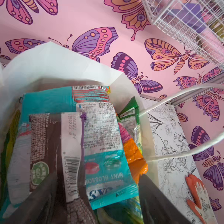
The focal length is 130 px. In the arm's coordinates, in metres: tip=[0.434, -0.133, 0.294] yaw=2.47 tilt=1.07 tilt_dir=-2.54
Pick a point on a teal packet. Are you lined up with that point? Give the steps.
Teal packet: at (105, 158)
Spot straight below the gripper: (88, 183)
Offset right in the picture ≈ 0.026 m
Offset up in the picture ≈ 0.022 m
Picture right, in the arm's axes = (cos(yaw), sin(yaw)) = (cos(2.47), sin(2.47)) = (-0.783, 0.622)
Picture up, in the arm's axes = (-sin(yaw), cos(yaw)) = (-0.622, -0.783)
Move = offset right × picture right + offset up × picture up = 0.026 × (-0.783, 0.622) + 0.022 × (-0.622, -0.783) = (-0.034, -0.001) m
Target = tip + move = (0.434, -0.133) + (-0.034, -0.001) = (0.400, -0.134) m
Distance to move = √((-0.034)² + (-0.001)²) = 0.034 m
Lined up (within 0.02 m)? 0.034 ≥ 0.02, so no
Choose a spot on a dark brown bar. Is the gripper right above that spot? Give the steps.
Dark brown bar: at (49, 147)
Spot straight below the gripper: (88, 183)
Offset right in the picture ≈ -0.033 m
Offset up in the picture ≈ 0.027 m
Picture right, in the arm's axes = (cos(yaw), sin(yaw)) = (cos(2.47), sin(2.47)) = (-0.783, 0.622)
Picture up, in the arm's axes = (-sin(yaw), cos(yaw)) = (-0.622, -0.783)
Move = offset right × picture right + offset up × picture up = -0.033 × (-0.783, 0.622) + 0.027 × (-0.622, -0.783) = (0.009, -0.042) m
Target = tip + move = (0.434, -0.133) + (0.009, -0.042) = (0.443, -0.175) m
Distance to move = √(0.009² + (-0.042)²) = 0.043 m
Lined up (within 0.02 m)? 0.043 ≥ 0.02, so no
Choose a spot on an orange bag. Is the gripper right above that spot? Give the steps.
Orange bag: at (135, 156)
Spot straight below the gripper: (88, 183)
Offset right in the picture ≈ 0.063 m
Offset up in the picture ≈ 0.026 m
Picture right, in the arm's axes = (cos(yaw), sin(yaw)) = (cos(2.47), sin(2.47)) = (-0.783, 0.622)
Picture up, in the arm's axes = (-sin(yaw), cos(yaw)) = (-0.622, -0.783)
Move = offset right × picture right + offset up × picture up = 0.063 × (-0.783, 0.622) + 0.026 × (-0.622, -0.783) = (-0.066, 0.019) m
Target = tip + move = (0.434, -0.133) + (-0.066, 0.019) = (0.368, -0.114) m
Distance to move = √((-0.066)² + 0.019²) = 0.069 m
Lined up (within 0.02 m)? 0.069 ≥ 0.02, so no
